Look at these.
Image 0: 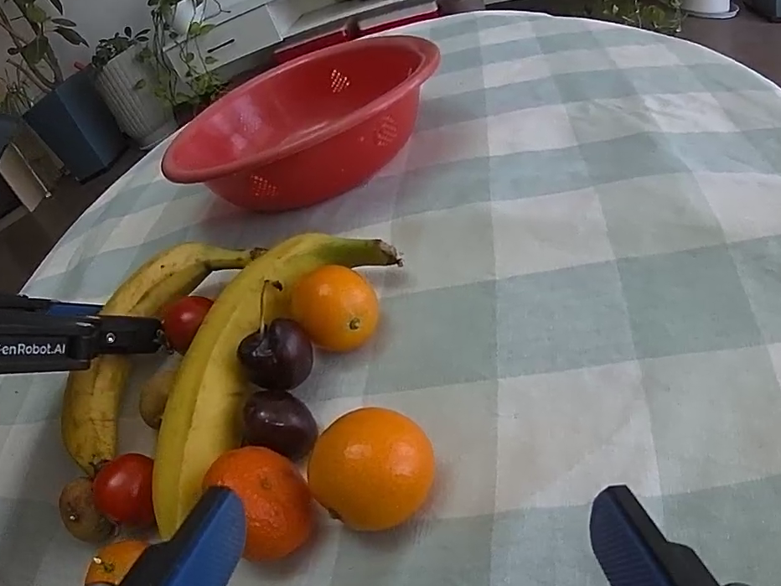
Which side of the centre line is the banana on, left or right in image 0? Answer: left
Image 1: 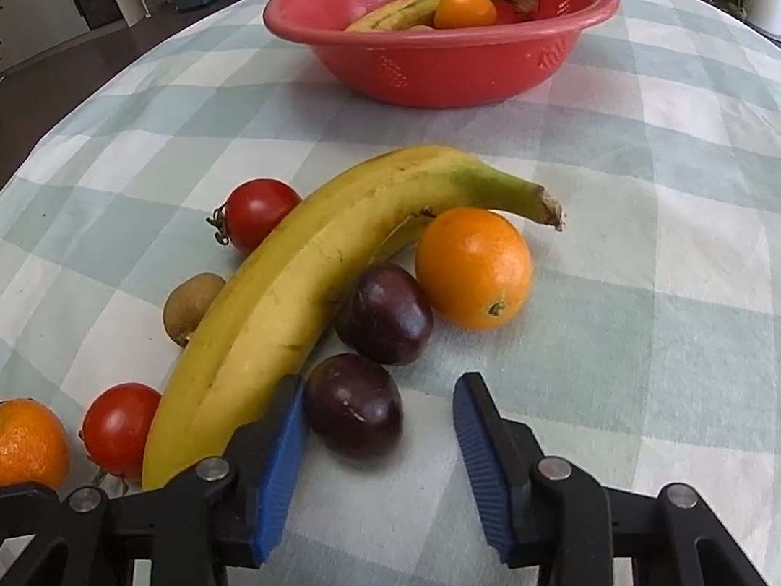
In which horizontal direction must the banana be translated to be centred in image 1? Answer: right
